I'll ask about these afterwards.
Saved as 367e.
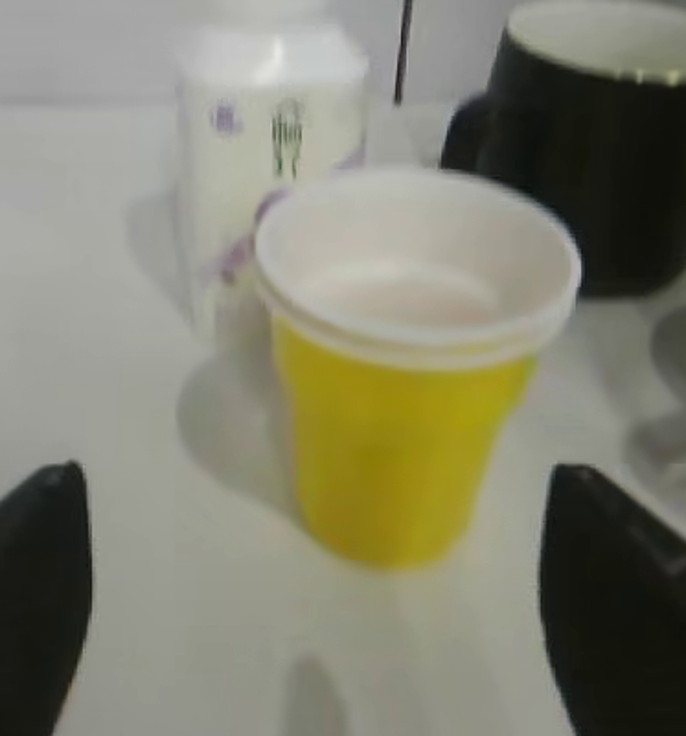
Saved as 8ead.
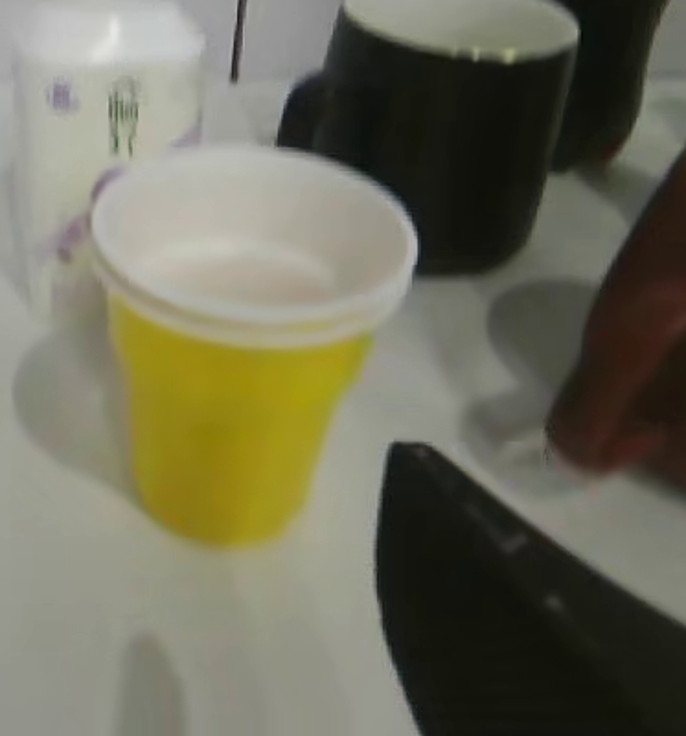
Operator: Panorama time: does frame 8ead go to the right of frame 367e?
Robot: Yes
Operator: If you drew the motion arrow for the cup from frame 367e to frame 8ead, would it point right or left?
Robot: Left
